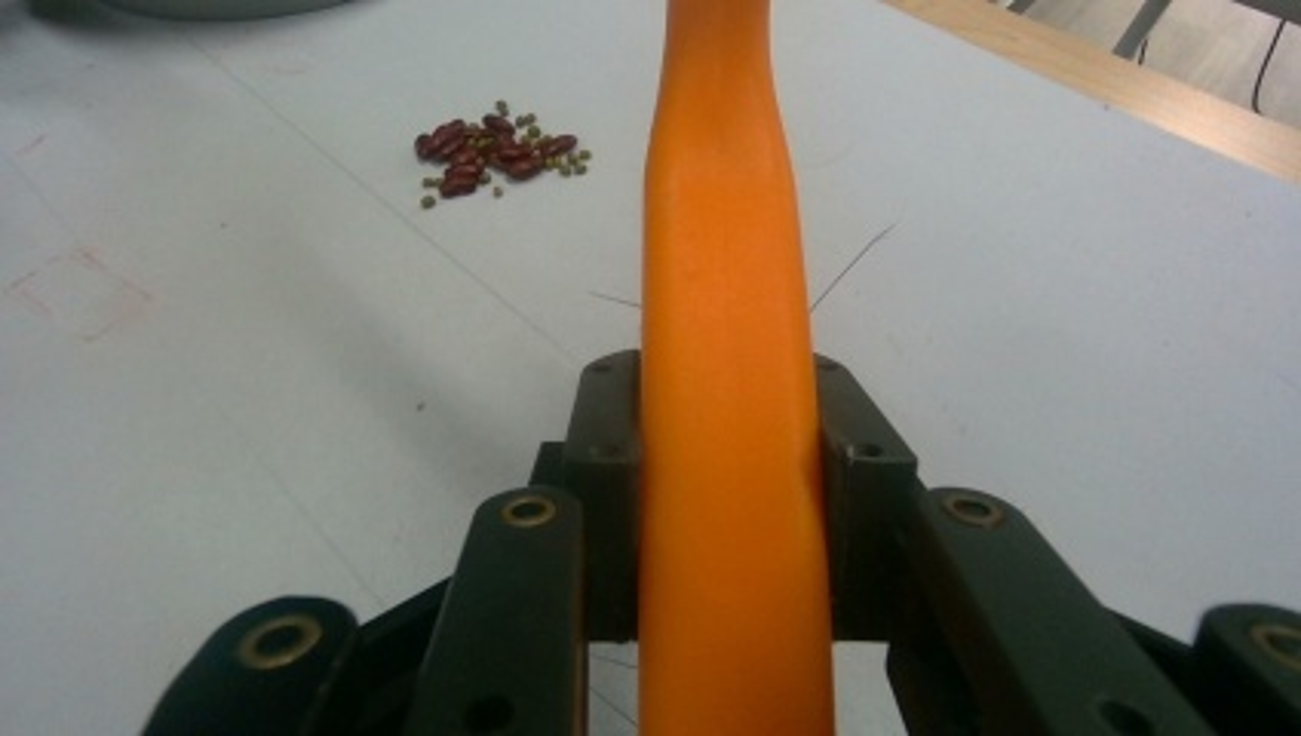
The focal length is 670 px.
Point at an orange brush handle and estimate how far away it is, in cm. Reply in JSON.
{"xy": [734, 627], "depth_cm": 7.4}
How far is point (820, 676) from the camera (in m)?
0.073
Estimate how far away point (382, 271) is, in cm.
24.4
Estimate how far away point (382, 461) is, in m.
0.202
